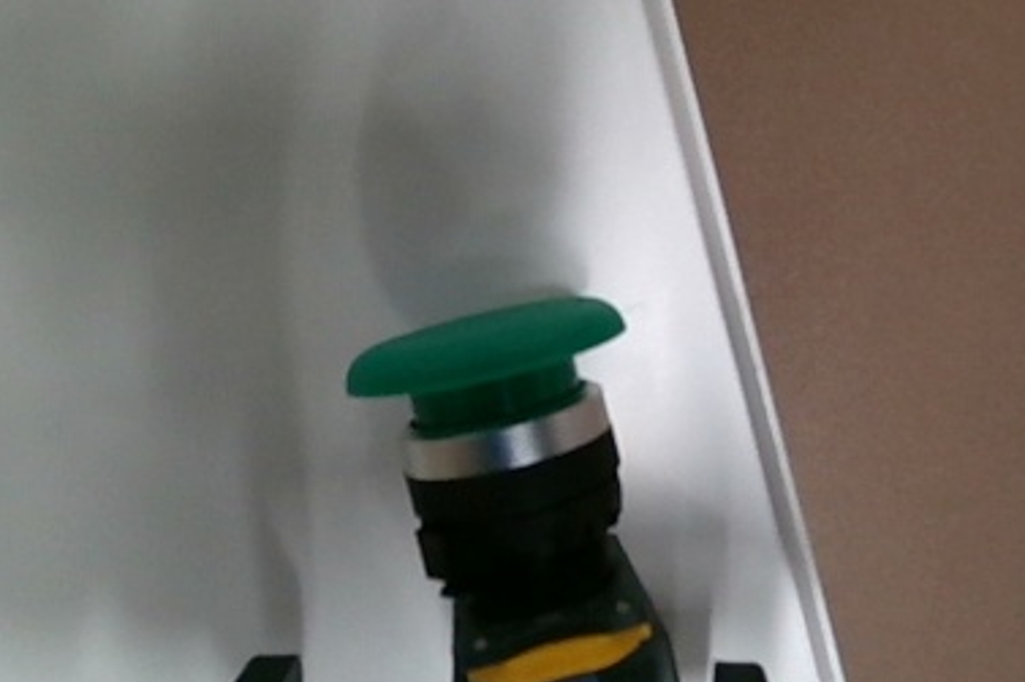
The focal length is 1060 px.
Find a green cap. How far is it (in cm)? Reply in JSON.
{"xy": [496, 368], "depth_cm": 14.0}
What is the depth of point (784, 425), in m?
0.24
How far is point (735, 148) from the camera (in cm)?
23.8
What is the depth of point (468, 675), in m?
0.14
